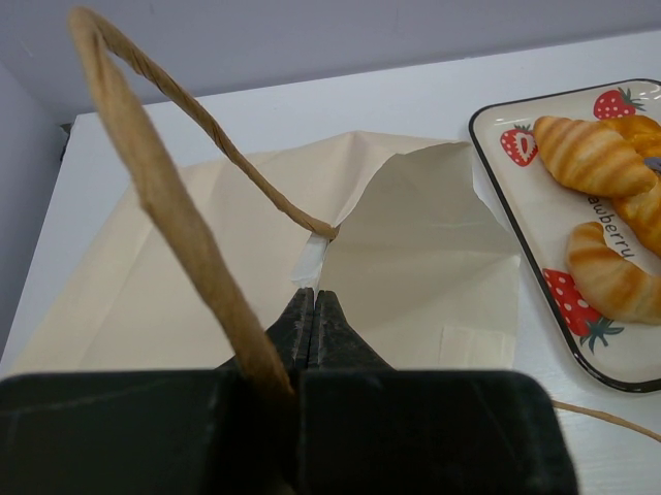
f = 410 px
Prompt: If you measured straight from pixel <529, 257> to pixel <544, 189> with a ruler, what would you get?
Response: 0.102 meters

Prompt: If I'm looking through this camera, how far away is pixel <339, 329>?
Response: 0.103 meters

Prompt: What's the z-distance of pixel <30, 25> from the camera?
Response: 0.484 meters

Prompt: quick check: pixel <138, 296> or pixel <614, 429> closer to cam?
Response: pixel <614, 429>

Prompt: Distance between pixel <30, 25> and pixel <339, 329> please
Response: 0.605 meters

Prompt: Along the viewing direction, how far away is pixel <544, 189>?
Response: 0.454 meters

